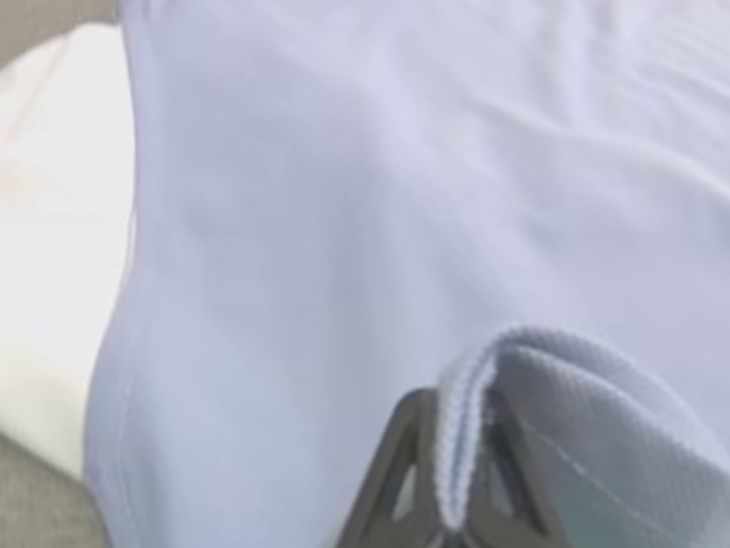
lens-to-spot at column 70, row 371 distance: 187 millimetres
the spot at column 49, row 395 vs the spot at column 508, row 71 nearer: the spot at column 49, row 395
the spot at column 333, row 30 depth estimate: 339 millimetres
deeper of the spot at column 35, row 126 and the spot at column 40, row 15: the spot at column 40, row 15
